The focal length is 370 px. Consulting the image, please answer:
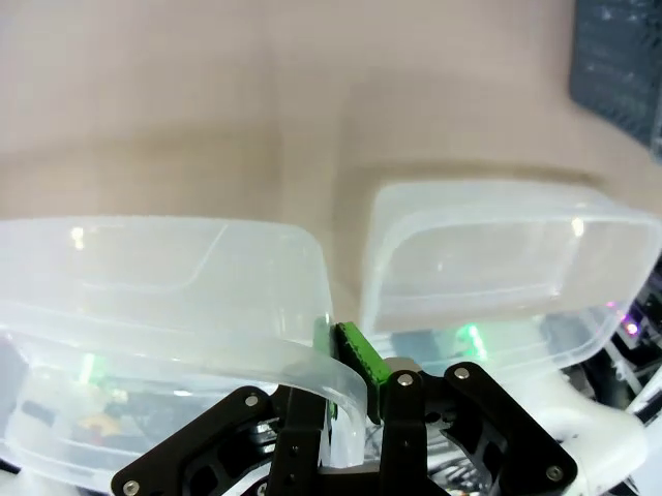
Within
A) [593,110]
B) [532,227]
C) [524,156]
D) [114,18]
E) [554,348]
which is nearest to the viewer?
[114,18]

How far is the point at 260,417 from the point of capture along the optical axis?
0.098 meters

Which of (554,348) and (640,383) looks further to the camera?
(640,383)

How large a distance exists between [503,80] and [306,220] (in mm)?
217

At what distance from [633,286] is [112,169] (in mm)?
544

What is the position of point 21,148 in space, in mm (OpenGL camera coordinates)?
(-280, 97, -245)

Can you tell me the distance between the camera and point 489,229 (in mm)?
371

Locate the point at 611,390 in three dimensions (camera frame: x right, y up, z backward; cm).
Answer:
(135.1, -65.1, -136.6)

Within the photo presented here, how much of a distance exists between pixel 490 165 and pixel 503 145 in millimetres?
24

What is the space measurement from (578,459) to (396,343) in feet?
1.092

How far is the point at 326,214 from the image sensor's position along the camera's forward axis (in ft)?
1.098

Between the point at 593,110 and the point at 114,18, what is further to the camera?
the point at 593,110

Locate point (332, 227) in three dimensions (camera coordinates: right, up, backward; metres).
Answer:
(0.001, 0.025, -0.343)

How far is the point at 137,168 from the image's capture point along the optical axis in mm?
282

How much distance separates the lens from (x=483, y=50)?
0.261 meters

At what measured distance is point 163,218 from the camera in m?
0.312

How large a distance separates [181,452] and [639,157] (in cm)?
52.0

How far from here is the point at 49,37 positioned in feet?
0.655

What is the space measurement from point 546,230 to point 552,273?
75 millimetres

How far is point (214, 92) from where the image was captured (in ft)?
0.846

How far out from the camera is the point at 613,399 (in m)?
1.345

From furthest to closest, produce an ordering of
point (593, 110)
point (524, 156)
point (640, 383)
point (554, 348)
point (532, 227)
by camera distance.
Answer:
point (640, 383)
point (554, 348)
point (532, 227)
point (524, 156)
point (593, 110)
